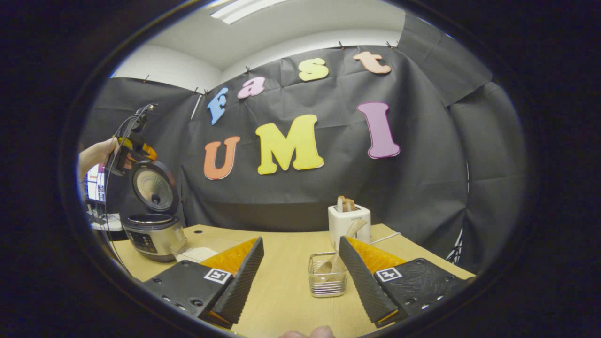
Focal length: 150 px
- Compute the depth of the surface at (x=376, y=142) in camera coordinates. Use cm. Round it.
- 61 cm.
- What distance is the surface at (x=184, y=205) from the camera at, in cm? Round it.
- 100 cm.
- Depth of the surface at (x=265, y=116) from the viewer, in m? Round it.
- 0.83 m.
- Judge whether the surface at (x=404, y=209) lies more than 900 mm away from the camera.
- Nope.
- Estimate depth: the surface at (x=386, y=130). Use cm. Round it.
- 59 cm.
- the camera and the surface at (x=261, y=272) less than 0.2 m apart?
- Nope.
